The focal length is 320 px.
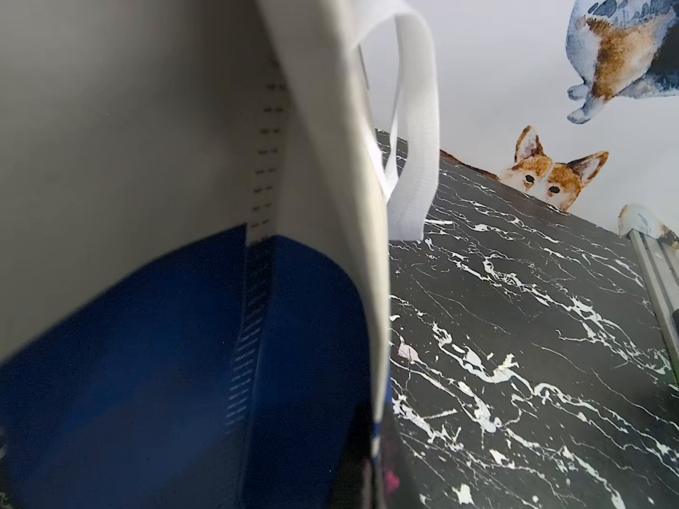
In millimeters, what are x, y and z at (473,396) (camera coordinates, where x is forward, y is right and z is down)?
(261, 111, 109)

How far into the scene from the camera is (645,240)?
508 millimetres

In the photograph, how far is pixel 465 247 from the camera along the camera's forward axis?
40.1cm

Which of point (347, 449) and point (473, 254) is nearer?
point (347, 449)

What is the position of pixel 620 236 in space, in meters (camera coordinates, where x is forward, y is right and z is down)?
(0.542, 0.520, -0.031)

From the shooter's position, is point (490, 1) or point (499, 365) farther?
point (490, 1)

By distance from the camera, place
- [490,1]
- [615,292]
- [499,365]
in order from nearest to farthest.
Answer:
[499,365] → [615,292] → [490,1]

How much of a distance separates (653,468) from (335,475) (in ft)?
1.072

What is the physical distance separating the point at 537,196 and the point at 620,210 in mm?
138

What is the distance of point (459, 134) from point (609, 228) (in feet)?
1.066

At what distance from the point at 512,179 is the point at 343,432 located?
2.056 feet

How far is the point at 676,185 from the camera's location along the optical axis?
46.7 centimetres

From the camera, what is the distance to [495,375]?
277 millimetres

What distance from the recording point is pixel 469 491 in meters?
0.213

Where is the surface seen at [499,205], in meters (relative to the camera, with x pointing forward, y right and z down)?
(0.502, 0.263, -0.076)

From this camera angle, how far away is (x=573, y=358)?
12.06 inches

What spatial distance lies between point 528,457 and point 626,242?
461 mm

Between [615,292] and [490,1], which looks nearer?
[615,292]

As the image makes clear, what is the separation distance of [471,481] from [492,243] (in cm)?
28.3

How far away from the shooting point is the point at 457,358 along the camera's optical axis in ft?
0.929

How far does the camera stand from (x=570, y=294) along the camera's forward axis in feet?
1.228

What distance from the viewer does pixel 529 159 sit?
565mm

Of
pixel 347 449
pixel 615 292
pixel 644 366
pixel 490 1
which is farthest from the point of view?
pixel 490 1
